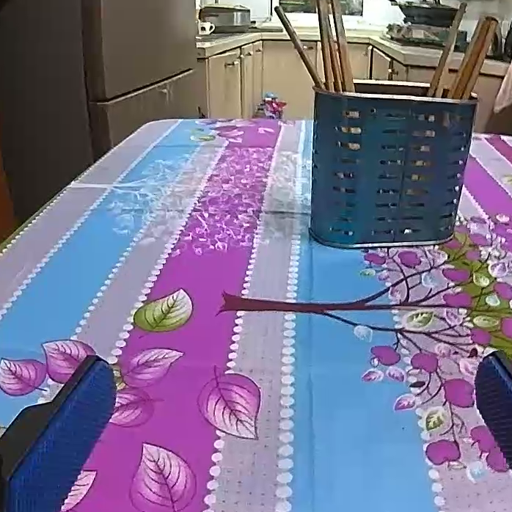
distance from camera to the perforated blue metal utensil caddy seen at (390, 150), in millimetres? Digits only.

373

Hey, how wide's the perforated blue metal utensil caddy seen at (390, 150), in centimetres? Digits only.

13.9

